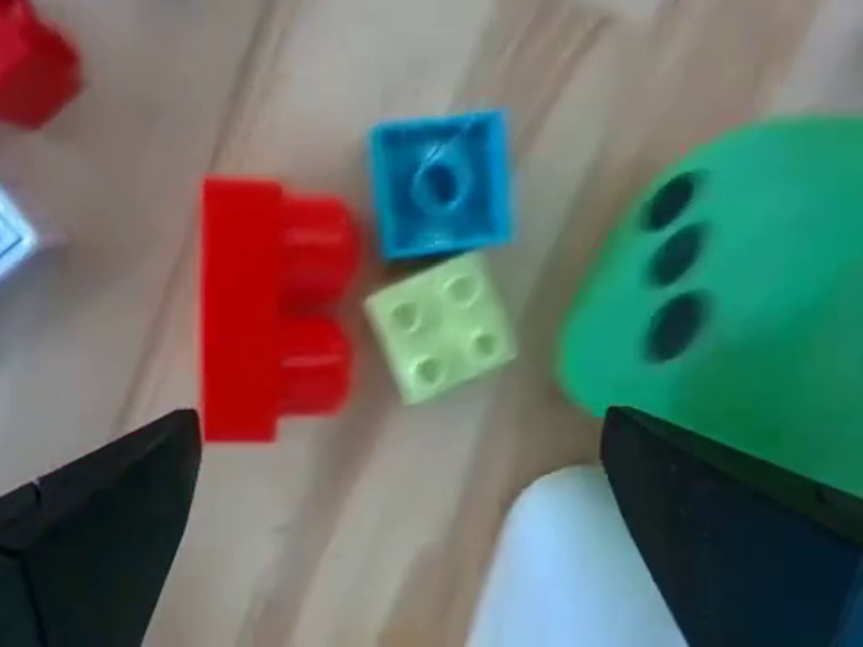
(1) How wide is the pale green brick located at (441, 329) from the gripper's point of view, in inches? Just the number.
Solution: 1.3
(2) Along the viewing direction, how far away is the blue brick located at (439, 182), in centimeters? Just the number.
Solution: 14.3
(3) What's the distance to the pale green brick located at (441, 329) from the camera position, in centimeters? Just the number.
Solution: 15.0
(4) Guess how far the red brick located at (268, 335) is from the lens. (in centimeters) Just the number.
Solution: 13.6
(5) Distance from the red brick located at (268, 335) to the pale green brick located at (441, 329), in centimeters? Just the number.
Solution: 4.4
